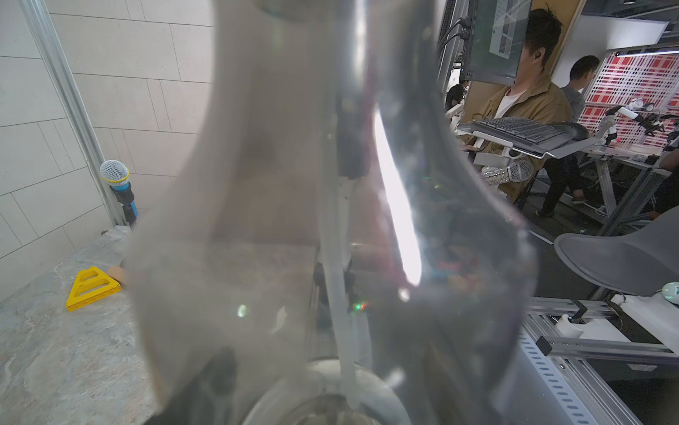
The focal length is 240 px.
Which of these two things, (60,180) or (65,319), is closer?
(65,319)

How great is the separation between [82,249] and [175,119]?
45.9 cm

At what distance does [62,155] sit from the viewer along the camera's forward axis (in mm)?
642

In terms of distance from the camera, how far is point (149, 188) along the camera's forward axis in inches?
30.52

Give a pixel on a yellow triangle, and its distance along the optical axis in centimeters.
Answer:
(94, 289), 55.6 centimeters

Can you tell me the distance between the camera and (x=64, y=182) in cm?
65.0

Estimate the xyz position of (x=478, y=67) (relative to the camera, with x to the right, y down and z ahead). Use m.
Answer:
(0.333, -0.325, 0.528)

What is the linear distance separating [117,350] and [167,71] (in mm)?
629

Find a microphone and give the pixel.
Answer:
(114, 176)

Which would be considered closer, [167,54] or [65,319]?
[65,319]

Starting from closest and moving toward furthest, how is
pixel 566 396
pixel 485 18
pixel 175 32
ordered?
pixel 566 396
pixel 485 18
pixel 175 32

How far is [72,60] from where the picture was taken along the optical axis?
2.042 ft

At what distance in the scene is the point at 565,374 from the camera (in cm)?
47.0

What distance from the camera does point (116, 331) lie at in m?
0.481

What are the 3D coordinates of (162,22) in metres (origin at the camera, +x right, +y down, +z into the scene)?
(-0.410, -0.463, 0.584)

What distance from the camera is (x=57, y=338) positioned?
461mm

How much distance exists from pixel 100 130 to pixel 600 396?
4.358ft

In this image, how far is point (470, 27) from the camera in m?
0.478

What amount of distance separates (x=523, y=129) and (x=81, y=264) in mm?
1152
